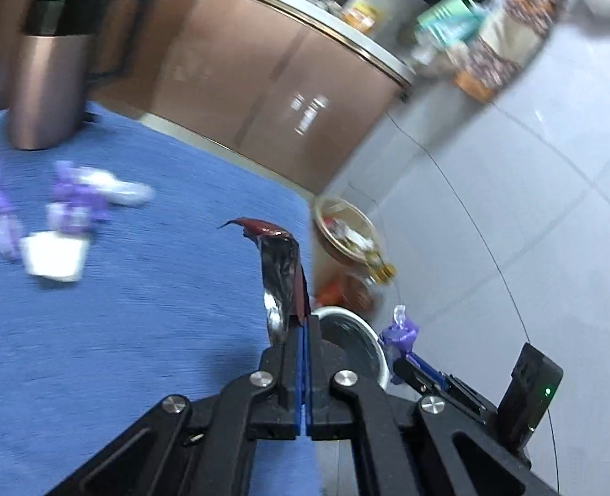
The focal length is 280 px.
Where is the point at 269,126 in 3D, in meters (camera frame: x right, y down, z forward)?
(-0.149, -0.501, 1.079)

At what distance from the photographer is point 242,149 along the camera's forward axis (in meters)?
1.158

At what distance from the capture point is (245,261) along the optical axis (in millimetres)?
330

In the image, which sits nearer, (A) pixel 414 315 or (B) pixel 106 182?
(B) pixel 106 182

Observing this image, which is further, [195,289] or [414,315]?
[414,315]

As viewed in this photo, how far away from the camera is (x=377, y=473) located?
0.044 m

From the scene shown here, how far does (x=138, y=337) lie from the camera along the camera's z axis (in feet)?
0.668

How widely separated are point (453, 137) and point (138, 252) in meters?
0.951

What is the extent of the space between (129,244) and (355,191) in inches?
37.45

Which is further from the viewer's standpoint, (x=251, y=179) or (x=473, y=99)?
(x=473, y=99)

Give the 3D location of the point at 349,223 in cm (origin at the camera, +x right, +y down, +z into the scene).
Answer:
(16.4, -9.2, 102.3)

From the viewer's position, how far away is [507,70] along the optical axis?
0.566 metres

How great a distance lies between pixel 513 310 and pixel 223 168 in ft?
1.984

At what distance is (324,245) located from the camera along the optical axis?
844 millimetres

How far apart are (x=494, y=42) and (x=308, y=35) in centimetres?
64.5

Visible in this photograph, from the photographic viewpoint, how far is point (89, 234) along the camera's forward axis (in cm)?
22.7

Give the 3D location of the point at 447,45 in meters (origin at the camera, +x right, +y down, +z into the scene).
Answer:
(0.437, -0.619, 0.606)

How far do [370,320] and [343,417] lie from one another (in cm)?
83.1

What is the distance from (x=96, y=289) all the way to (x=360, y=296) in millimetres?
716

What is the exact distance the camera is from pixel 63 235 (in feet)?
0.628

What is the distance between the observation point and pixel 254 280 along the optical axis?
1.043 ft

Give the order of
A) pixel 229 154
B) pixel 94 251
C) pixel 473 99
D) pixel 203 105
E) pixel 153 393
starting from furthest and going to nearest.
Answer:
pixel 229 154 > pixel 203 105 > pixel 473 99 > pixel 94 251 > pixel 153 393

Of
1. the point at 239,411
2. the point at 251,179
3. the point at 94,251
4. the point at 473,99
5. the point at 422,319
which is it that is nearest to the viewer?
the point at 239,411
